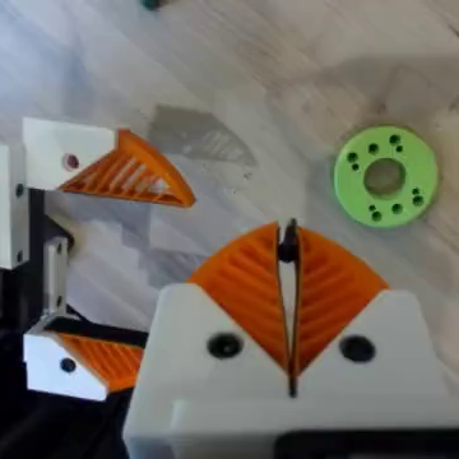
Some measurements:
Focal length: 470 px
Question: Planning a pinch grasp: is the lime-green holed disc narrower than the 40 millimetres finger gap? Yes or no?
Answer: No.

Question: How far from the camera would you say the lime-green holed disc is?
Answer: 418 millimetres.

